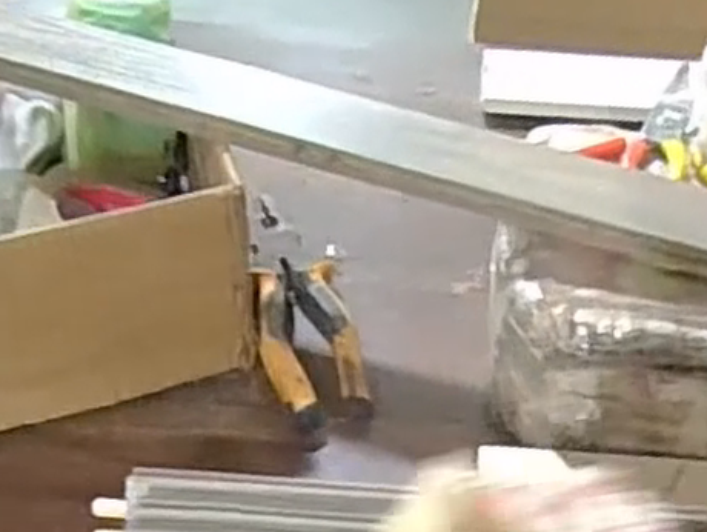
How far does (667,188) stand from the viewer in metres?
0.549

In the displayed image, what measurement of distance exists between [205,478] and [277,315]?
15.0 centimetres

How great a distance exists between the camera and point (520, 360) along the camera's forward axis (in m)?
0.541

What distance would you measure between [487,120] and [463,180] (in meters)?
0.286

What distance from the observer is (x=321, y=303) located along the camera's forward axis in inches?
25.16

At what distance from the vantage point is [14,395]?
56.6cm

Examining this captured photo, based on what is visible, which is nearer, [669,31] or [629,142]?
[629,142]

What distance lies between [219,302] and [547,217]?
17.8 cm

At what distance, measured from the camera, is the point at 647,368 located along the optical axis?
0.499 metres

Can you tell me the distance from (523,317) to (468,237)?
0.171m

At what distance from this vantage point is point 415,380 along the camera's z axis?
61.4 cm

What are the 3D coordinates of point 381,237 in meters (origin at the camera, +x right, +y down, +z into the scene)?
(0.019, -0.018, 0.709)

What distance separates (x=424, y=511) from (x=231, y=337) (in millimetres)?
215

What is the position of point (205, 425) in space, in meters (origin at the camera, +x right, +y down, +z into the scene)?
(-0.081, 0.087, 0.587)

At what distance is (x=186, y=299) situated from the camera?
571mm

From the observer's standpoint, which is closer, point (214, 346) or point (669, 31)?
point (214, 346)

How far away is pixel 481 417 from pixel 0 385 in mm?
253

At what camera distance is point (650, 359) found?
498 millimetres

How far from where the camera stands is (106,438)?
582mm

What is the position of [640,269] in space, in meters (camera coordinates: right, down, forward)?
(0.141, 0.002, 0.525)
